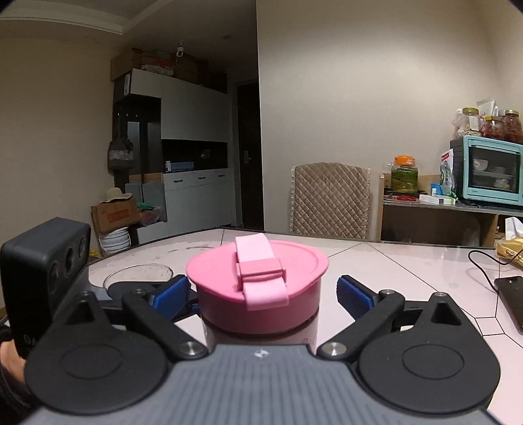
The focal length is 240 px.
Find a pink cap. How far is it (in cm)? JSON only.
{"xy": [258, 288], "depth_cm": 11.0}
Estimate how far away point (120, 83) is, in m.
1.82
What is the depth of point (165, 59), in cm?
204.3
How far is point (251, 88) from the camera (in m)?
2.95
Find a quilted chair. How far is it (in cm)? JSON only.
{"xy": [330, 199], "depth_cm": 123.2}
